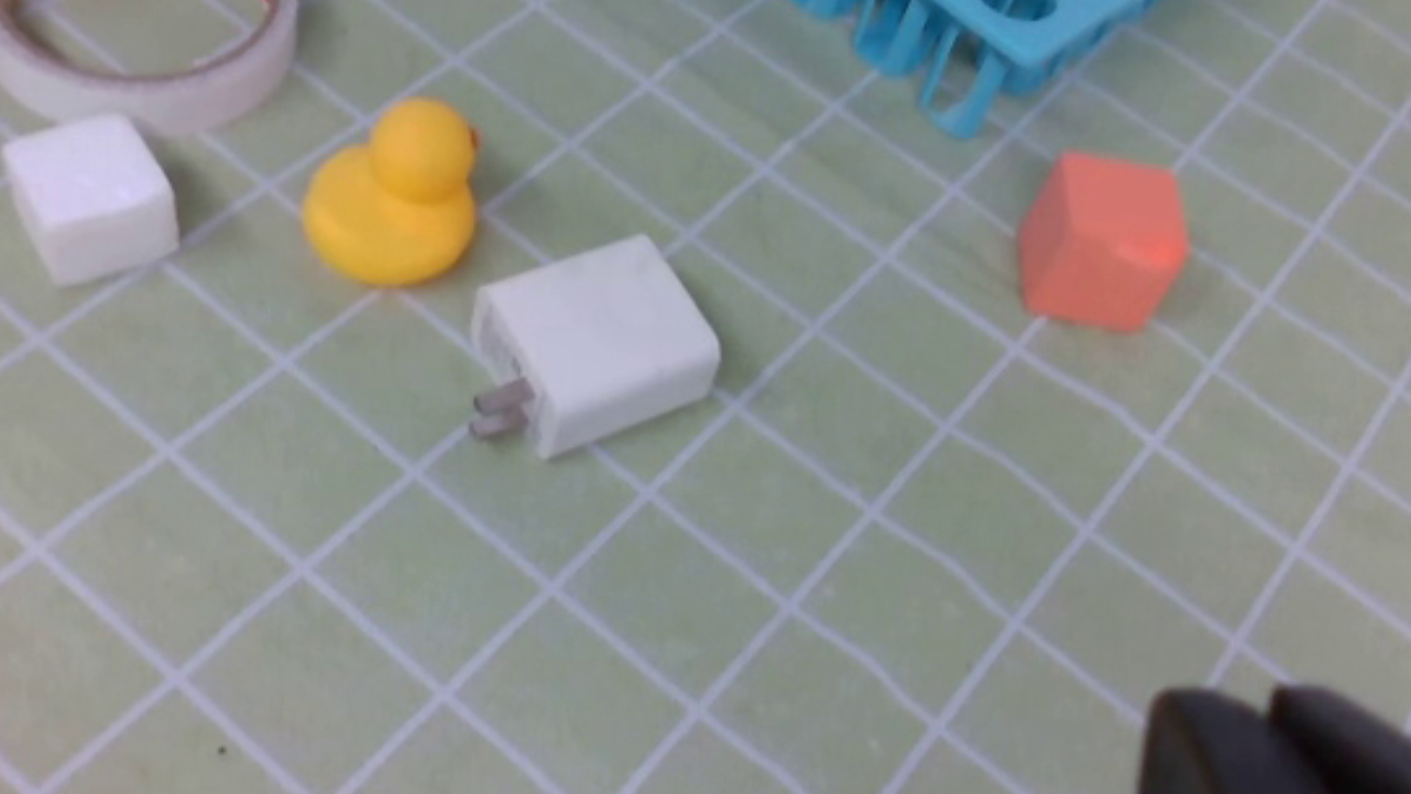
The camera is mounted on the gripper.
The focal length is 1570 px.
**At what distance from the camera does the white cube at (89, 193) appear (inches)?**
16 in.

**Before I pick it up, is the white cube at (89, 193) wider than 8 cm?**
Nope.

